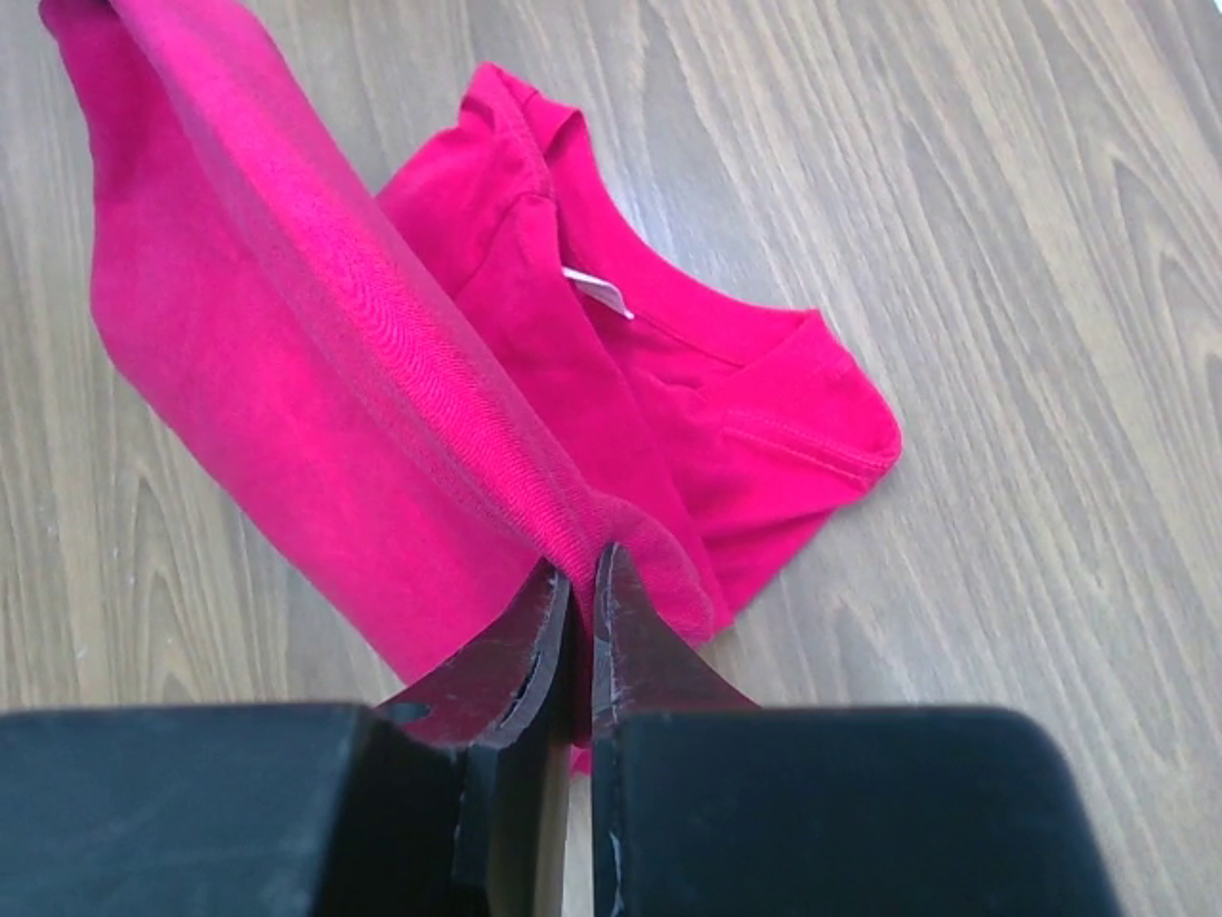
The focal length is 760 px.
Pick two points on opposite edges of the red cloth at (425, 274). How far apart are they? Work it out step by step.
Actual size ≈ 21.8 cm
Edge pixels: (217, 476), (583, 121)
Size in pixels = √((583 - 217)² + (476 - 121)²) = 510 px
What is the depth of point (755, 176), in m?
0.33
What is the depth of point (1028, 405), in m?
0.30
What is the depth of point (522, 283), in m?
0.31
